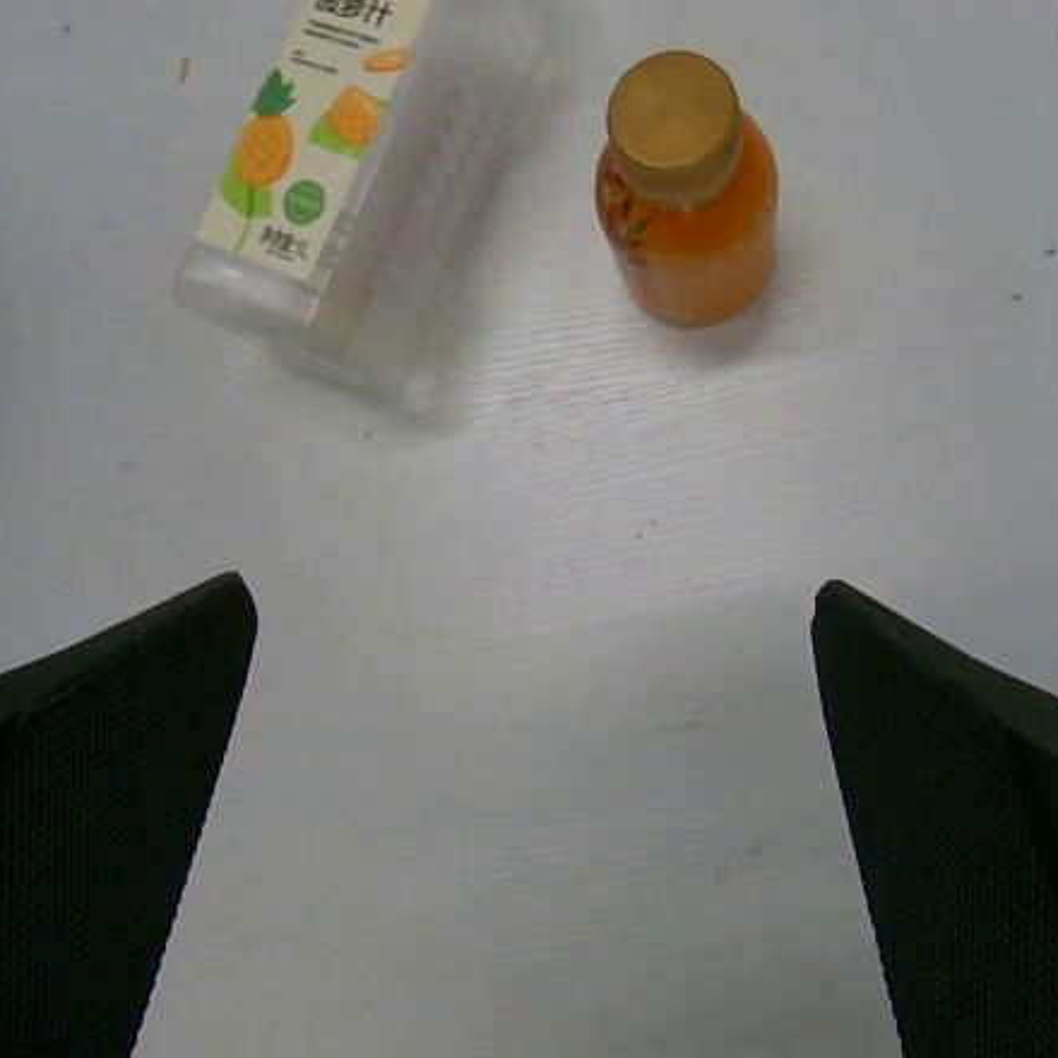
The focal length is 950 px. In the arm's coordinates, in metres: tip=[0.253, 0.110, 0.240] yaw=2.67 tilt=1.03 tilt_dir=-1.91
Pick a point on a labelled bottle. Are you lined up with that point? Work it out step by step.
Labelled bottle: at (366, 145)
Going straight down, the gripper lands at: (677, 611)
Error right in the image: about -0.101 m
Error up in the image: about 0.162 m
Image right, in the arm's axes = (cos(yaw), sin(yaw)) = (cos(2.67), sin(2.67)) = (-0.891, 0.454)
Image up, in the arm's axes = (-sin(yaw), cos(yaw)) = (-0.454, -0.891)
Move = error right * image right + error up * image up = -0.101 * (-0.891, 0.454) + 0.162 * (-0.454, -0.891) = (0.016, -0.190) m
Goal = tip + move = (0.253, 0.110) + (0.016, -0.190) = (0.269, -0.080) m
Distance to move = sqrt(0.016^2 + (-0.190)^2) = 0.191 m
Lined up (within 0.02 m)? 0.191 >= 0.02, so no
